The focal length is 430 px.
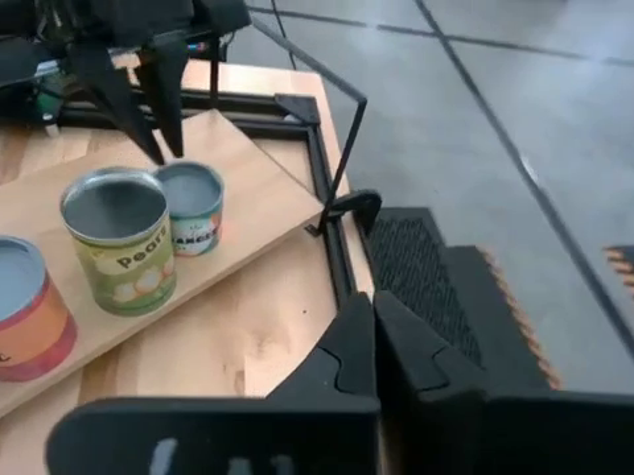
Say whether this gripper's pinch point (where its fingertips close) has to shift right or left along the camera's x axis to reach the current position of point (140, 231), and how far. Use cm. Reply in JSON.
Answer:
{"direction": "left", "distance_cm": 12.9}

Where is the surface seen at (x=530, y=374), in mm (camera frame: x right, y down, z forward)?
(701, 449, 1387)

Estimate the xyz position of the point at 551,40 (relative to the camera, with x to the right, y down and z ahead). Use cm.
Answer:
(182.5, -153.8, 328.7)

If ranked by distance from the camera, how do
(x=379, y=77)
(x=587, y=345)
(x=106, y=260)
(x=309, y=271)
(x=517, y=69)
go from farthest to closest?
(x=517, y=69)
(x=379, y=77)
(x=587, y=345)
(x=309, y=271)
(x=106, y=260)

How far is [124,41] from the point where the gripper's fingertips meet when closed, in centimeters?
26.1

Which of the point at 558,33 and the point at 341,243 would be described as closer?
the point at 341,243

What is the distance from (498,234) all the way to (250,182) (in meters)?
1.58

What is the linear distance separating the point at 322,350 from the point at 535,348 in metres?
1.61

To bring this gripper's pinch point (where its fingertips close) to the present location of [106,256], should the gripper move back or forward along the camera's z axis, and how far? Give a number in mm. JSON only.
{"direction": "forward", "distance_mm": 176}

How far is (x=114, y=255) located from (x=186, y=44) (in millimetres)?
158

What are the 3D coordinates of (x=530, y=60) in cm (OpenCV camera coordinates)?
(150.1, -125.1, 297.7)

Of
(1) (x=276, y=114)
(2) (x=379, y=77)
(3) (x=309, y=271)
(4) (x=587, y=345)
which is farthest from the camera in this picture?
(2) (x=379, y=77)

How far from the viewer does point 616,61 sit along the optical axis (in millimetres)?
3244

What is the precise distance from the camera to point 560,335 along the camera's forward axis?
1.53 metres

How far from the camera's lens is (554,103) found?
2635 millimetres

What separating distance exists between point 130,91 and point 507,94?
9.052ft

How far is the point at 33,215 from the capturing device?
0.39 m

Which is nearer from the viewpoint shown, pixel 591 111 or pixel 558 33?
pixel 591 111

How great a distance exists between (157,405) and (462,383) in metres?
0.04

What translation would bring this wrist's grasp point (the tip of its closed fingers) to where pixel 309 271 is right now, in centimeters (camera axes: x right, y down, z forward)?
(-2.0, 1.7, 35.3)

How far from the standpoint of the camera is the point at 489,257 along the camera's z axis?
1691 mm

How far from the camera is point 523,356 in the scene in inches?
56.00

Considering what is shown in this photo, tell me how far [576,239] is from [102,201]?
205.2 centimetres

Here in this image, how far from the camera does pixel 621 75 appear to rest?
10.129ft

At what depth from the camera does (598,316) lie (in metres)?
1.62

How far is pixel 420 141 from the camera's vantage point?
2.12 meters

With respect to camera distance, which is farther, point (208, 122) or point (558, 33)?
point (558, 33)
